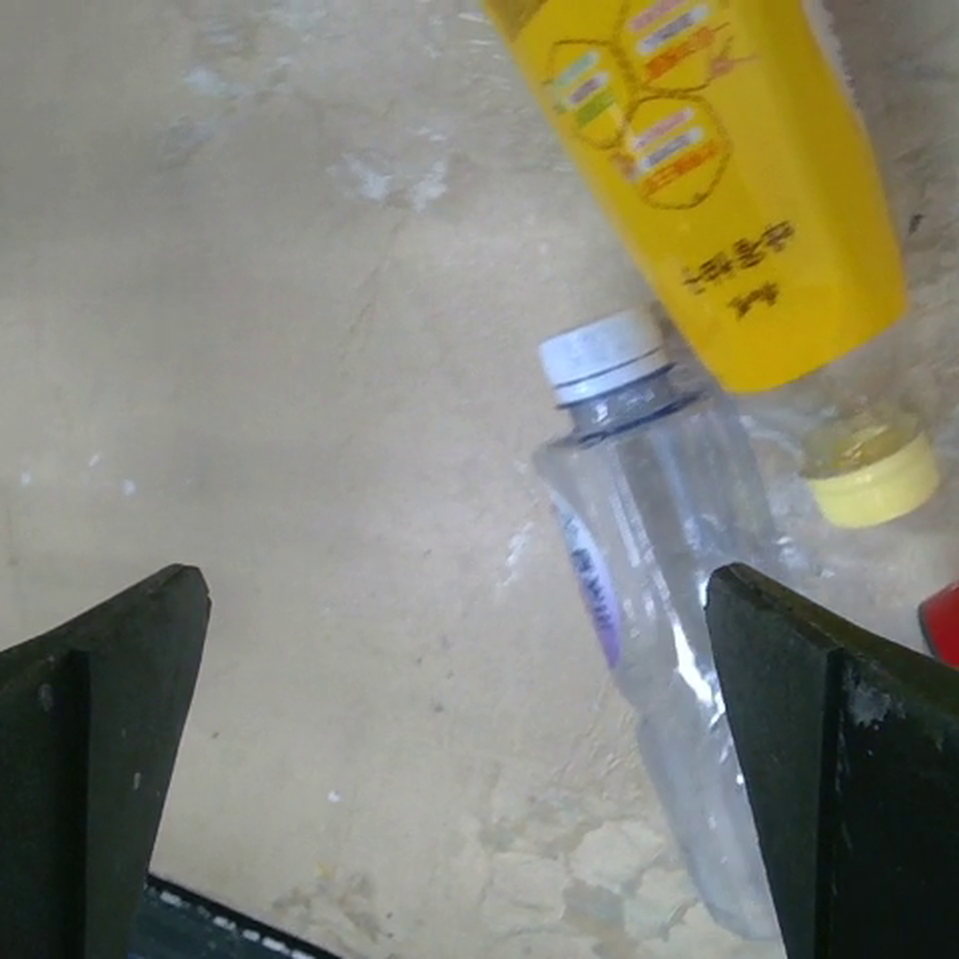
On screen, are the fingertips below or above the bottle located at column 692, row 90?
Below
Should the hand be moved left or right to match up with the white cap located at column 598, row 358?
Right
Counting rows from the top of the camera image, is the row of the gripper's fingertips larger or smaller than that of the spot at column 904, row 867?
Smaller
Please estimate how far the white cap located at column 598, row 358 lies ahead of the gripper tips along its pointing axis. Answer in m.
Roughly 0.083 m
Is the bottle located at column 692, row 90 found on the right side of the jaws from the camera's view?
Yes
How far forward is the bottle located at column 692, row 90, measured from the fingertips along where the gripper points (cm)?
Roughly 9.1 cm
